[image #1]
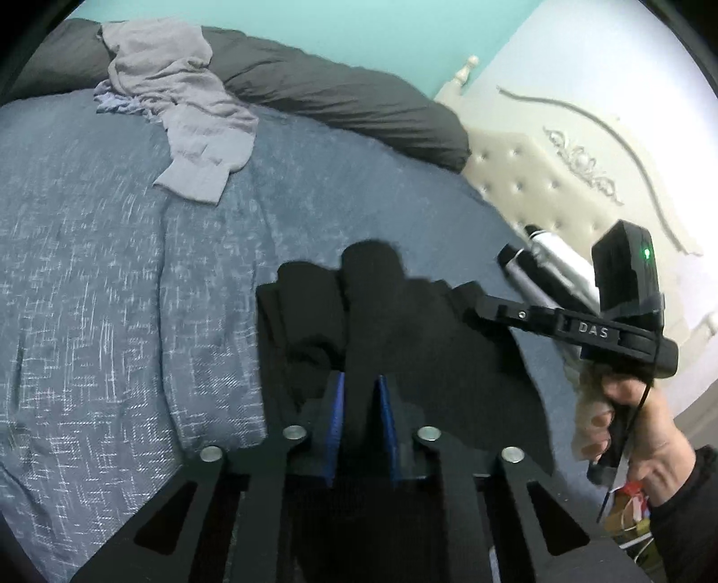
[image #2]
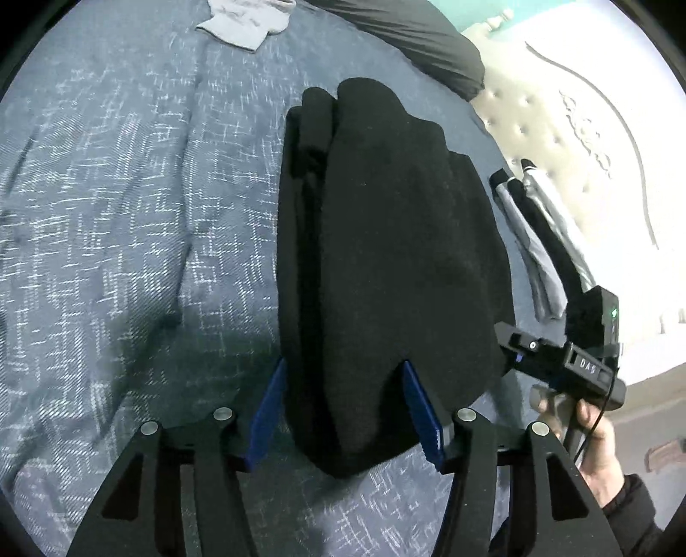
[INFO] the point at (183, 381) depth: 97 mm.
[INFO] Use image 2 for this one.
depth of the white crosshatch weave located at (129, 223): 91 mm.
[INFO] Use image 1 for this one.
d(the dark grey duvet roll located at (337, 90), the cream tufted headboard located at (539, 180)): 705 mm.
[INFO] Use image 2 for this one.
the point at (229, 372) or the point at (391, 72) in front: The point at (229, 372).
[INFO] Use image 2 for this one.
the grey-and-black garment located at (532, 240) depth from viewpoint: 445 mm.
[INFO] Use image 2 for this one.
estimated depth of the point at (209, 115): 131 mm.
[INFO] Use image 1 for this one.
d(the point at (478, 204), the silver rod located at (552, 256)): 427 mm.
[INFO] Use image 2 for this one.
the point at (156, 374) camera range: 90 mm.
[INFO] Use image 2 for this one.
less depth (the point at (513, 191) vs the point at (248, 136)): The point at (248, 136).
